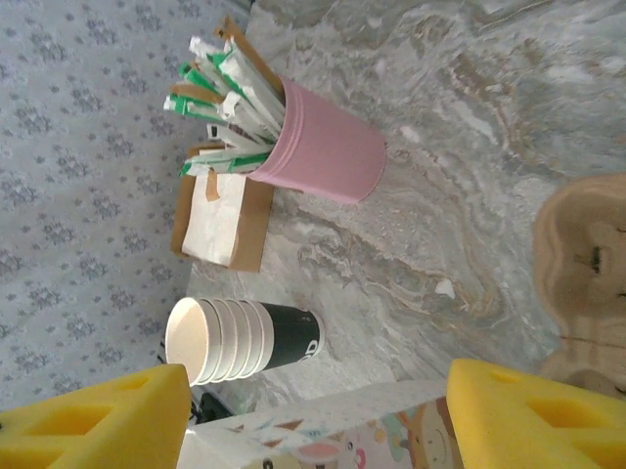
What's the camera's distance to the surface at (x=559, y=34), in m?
Its depth is about 0.338 m.
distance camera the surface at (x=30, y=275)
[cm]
The camera is 63.6 cm from the surface at (x=30, y=275).
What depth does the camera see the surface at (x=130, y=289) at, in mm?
It's about 755 mm away.
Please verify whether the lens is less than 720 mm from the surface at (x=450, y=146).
Yes
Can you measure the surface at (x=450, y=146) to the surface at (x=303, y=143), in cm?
Approximately 15.6 cm.
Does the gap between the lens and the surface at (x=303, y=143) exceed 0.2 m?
Yes
